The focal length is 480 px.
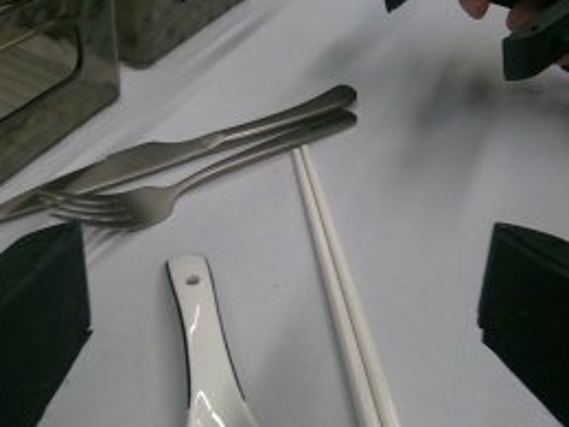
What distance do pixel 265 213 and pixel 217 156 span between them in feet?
0.150

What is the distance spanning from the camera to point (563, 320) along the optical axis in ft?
0.248

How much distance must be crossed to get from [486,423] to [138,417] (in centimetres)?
12.6

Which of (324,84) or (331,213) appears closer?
(331,213)

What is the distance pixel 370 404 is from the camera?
0.572ft

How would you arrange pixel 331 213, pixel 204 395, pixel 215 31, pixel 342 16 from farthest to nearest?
pixel 342 16, pixel 215 31, pixel 331 213, pixel 204 395

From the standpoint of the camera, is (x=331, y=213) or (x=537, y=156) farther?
(x=537, y=156)

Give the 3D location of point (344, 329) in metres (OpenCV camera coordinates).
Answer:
(0.024, 0.047, 0.194)

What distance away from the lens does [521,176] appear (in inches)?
11.35

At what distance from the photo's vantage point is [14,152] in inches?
8.14

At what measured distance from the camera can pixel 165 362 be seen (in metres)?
0.171

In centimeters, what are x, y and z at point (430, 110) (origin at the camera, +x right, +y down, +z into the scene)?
(9.3, -6.7, 31.7)

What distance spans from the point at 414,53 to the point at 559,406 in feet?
1.089

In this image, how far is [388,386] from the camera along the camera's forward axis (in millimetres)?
182

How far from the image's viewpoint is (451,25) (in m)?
0.413

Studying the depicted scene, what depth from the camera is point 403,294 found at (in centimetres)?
21.3

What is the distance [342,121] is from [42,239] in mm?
227
